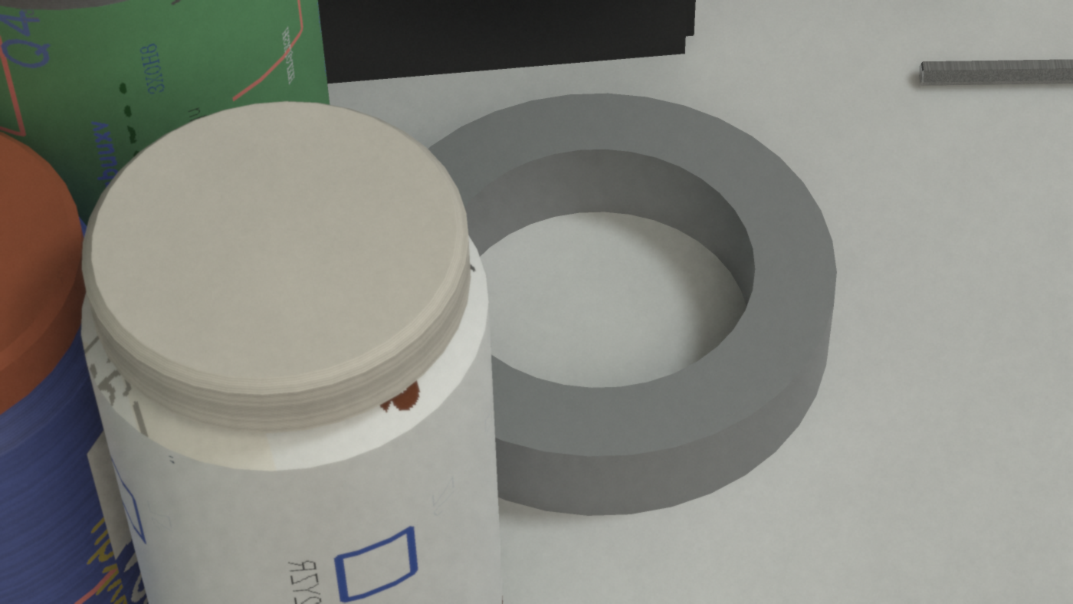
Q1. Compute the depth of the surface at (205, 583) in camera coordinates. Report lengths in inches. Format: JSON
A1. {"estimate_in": 18.0}

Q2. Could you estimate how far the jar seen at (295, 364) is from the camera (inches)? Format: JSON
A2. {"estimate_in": 16.2}

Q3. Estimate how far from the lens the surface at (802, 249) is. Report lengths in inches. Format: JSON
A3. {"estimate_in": 23.4}

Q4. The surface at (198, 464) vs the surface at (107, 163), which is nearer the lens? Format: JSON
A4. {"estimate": "surface at (198, 464)"}

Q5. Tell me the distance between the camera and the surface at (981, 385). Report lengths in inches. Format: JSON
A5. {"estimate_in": 23.5}

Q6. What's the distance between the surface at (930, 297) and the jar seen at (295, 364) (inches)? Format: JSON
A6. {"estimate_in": 9.7}

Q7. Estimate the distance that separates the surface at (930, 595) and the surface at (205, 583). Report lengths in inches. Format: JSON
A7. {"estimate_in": 7.2}

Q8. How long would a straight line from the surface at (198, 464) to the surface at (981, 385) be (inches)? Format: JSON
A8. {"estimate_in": 9.5}

